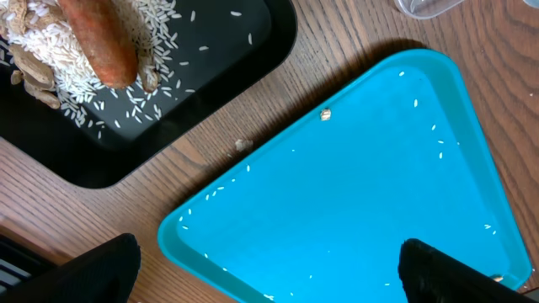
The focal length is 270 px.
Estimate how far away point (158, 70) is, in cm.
19.1
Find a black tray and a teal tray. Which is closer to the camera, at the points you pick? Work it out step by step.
Black tray: at (90, 161), depth ~ 20.5 cm
Teal tray: at (289, 234), depth ~ 28.9 cm
Comparison: 20.5 < 28.9
Answer: black tray
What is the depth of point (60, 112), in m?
0.198
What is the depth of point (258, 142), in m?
0.235
